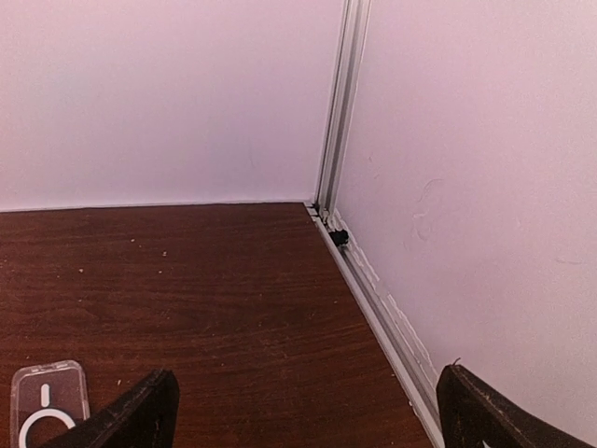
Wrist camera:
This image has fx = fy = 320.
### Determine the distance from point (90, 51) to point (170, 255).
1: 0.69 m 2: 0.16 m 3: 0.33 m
3

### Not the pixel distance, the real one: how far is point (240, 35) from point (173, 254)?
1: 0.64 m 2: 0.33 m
2

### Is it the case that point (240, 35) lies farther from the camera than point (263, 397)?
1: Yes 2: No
1

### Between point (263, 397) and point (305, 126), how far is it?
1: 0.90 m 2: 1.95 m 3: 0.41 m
3

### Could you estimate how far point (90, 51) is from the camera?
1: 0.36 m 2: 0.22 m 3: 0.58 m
1

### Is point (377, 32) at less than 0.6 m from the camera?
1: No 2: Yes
2

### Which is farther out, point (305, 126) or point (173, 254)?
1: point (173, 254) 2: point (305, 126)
2

